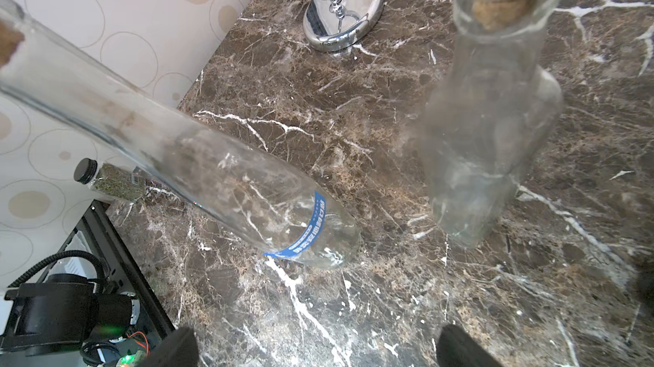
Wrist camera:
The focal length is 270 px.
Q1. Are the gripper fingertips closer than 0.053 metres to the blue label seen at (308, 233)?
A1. no

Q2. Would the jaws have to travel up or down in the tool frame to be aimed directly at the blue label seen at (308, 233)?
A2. down

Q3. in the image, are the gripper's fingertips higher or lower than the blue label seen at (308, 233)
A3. lower

